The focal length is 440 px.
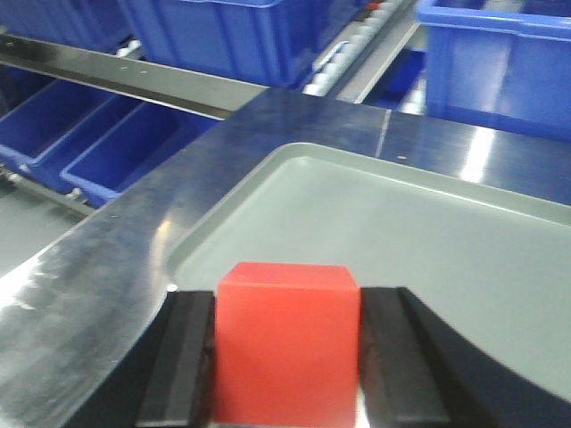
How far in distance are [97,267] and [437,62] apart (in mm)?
438

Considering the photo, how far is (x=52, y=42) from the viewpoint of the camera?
37.40 inches

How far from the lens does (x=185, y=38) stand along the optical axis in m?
0.699

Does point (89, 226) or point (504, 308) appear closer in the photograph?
point (504, 308)

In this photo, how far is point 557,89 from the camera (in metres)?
0.481

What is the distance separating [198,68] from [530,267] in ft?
1.867

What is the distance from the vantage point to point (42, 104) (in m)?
1.444

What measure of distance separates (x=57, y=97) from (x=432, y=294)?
4.838 feet

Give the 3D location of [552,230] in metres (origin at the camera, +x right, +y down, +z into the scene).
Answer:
(0.233, 0.027, 0.389)

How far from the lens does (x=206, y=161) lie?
0.523m

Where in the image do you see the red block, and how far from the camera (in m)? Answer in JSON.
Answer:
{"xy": [287, 322], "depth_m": 0.099}

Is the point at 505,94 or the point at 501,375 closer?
the point at 501,375

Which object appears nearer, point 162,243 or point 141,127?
point 162,243

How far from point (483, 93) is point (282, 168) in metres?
0.256

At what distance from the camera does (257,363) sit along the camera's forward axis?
0.100 m

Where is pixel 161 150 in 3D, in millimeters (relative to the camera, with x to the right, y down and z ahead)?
(-374, -150, 1344)

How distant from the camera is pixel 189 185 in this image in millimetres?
489

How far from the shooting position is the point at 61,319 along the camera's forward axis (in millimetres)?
367
